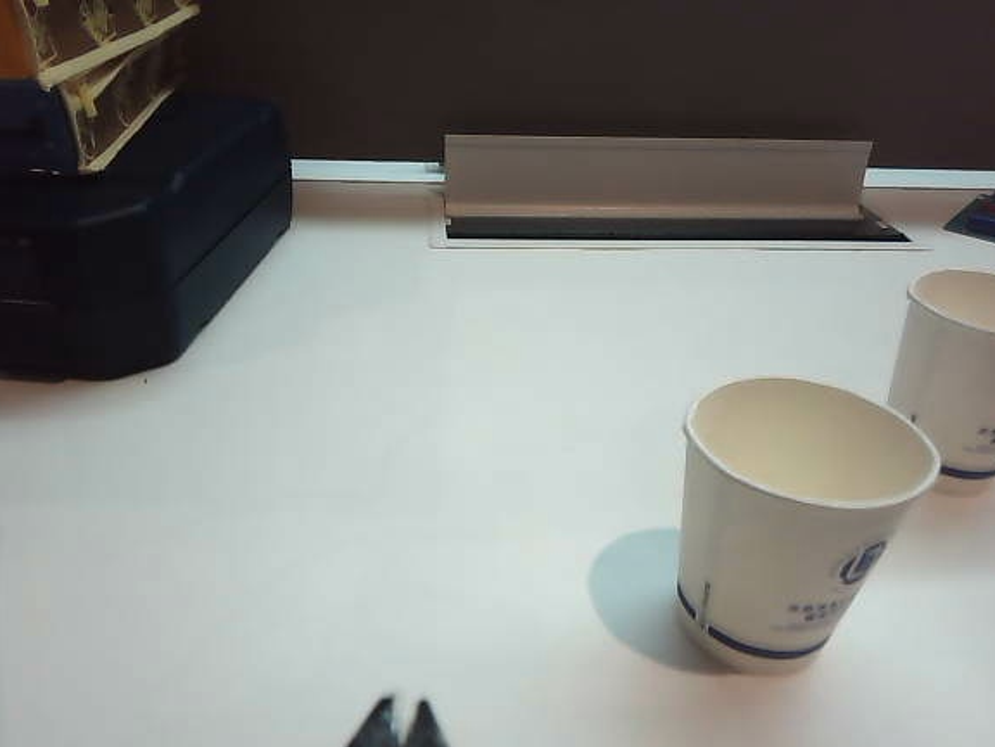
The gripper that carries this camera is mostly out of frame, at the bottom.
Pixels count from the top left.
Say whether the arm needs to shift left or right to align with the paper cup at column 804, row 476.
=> Right
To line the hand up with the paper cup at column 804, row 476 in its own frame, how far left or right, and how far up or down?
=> 0.126 m to the right / 0.078 m down
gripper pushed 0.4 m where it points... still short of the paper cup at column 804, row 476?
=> No
